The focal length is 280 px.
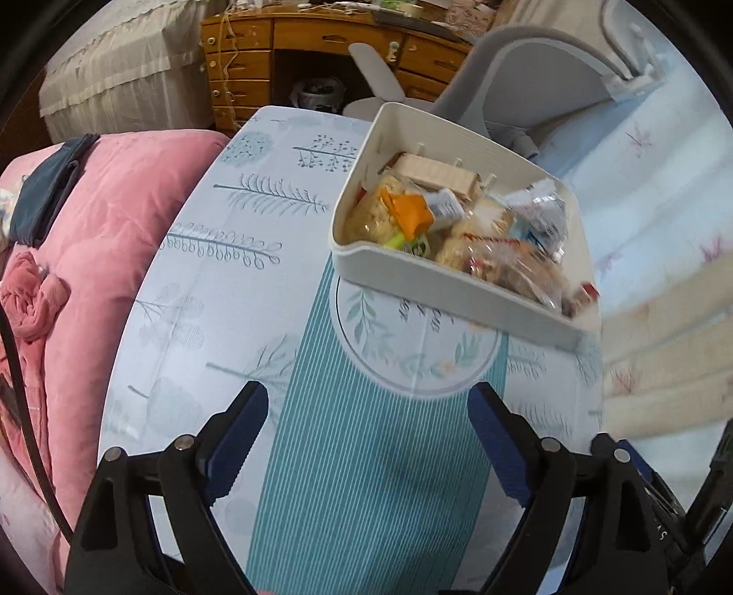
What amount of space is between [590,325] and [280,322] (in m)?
0.343

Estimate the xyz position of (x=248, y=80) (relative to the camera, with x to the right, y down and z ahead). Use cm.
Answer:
(-48.7, -96.4, 81.3)

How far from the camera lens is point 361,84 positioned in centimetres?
111.4

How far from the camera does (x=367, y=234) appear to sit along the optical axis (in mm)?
273

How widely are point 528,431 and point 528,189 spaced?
1.164 ft

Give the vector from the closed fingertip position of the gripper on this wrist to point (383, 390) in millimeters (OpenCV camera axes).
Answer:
(18, 41, 131)

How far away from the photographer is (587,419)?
29.3 cm

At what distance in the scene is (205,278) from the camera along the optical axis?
265 millimetres

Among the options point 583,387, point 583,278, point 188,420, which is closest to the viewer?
point 188,420

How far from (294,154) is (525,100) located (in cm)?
47.5

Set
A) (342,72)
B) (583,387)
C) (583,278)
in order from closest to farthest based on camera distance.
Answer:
(583,278)
(583,387)
(342,72)

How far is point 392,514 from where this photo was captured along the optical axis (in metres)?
0.220

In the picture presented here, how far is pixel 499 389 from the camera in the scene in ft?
0.932

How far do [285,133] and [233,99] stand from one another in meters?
0.986

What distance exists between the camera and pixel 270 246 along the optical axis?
291 millimetres

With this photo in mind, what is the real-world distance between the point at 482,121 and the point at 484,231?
287mm

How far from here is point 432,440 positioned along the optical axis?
253mm

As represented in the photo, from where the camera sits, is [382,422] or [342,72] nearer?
[382,422]

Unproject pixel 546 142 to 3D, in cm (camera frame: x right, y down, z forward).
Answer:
(46.9, -43.5, 52.2)

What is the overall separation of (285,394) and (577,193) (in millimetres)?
615

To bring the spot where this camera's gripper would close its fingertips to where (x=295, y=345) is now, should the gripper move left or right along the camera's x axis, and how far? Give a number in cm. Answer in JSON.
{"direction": "left", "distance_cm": 6.6}

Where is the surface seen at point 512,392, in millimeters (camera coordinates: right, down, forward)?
(171, 95, 286)

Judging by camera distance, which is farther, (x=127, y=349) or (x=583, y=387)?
(x=583, y=387)

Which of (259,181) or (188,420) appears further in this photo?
(259,181)

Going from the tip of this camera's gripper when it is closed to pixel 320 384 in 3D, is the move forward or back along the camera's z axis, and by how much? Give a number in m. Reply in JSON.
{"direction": "forward", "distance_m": 0.123}

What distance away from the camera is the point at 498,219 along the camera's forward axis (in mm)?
323

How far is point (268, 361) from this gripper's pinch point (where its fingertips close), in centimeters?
15.1
